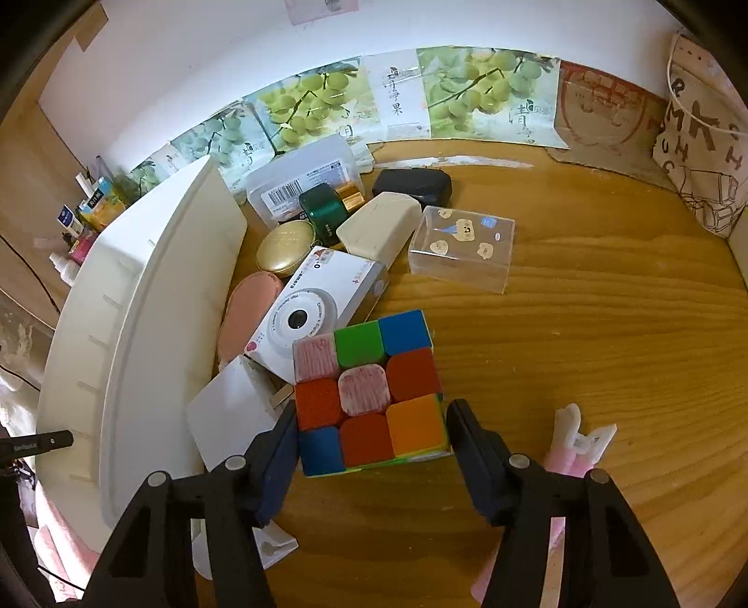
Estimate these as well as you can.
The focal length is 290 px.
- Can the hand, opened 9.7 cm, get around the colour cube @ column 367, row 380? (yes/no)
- Yes
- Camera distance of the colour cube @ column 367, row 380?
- 4.2 in
